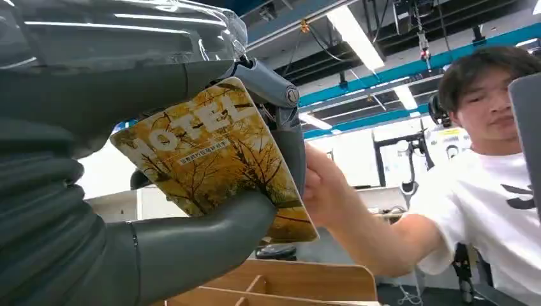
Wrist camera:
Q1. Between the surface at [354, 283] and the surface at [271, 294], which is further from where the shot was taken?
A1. The surface at [271, 294].

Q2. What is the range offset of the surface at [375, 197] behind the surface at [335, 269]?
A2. 2875mm.

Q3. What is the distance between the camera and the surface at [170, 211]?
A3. 545mm.

